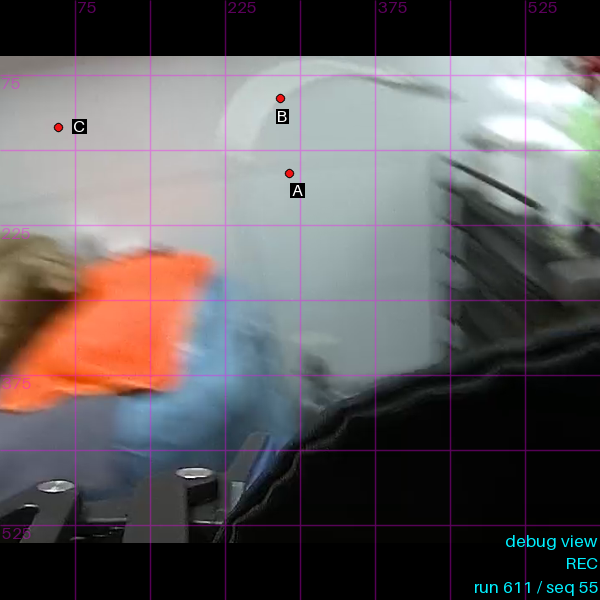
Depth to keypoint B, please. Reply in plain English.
About 1.23 metres.
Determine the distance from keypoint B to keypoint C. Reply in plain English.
approx 0.46 metres
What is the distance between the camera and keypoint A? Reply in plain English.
Keypoint A sits about 1.29 metres away.
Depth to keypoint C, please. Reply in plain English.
It's about 1.17 metres away.
